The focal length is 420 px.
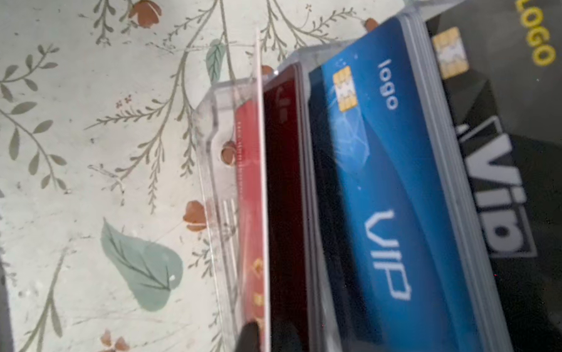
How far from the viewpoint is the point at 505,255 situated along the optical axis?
103 mm

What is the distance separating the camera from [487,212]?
105 mm

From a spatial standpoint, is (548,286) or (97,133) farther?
(97,133)

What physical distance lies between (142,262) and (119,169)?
0.032 m

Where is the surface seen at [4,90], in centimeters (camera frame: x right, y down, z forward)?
(-10.1, -2.9, 14.9)

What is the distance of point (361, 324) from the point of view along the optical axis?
0.126 m

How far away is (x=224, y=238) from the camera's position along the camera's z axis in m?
0.160

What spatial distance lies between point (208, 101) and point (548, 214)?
11.6 centimetres

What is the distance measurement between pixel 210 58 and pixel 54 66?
58 millimetres

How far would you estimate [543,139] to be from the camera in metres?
0.093

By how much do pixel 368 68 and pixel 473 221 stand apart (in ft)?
0.140

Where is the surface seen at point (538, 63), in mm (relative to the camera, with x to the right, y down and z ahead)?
(56, -24, 91)

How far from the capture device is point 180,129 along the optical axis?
161mm

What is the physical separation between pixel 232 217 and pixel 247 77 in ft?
0.170

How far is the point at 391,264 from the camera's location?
115 mm

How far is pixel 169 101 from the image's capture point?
16.0 centimetres

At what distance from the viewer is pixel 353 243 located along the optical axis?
12.5 cm

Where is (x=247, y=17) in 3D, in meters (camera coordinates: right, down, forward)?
(-0.014, -0.063, 0.170)

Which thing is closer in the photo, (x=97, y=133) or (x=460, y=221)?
(x=460, y=221)

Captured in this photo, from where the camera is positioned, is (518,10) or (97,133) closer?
(518,10)

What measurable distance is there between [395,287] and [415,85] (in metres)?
0.049
